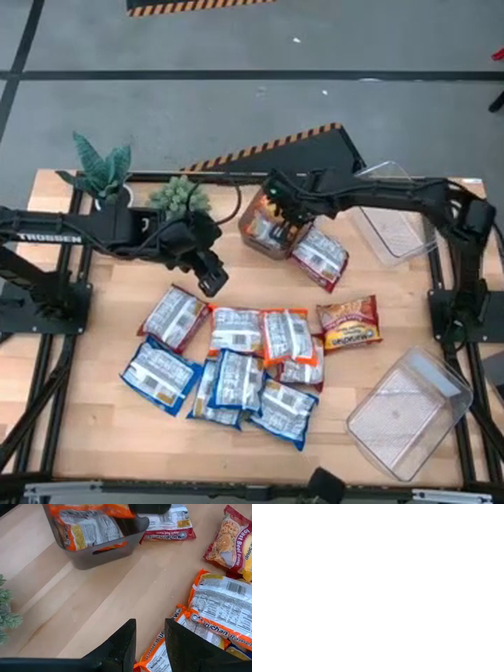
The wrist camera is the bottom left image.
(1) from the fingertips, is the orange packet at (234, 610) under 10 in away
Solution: Yes
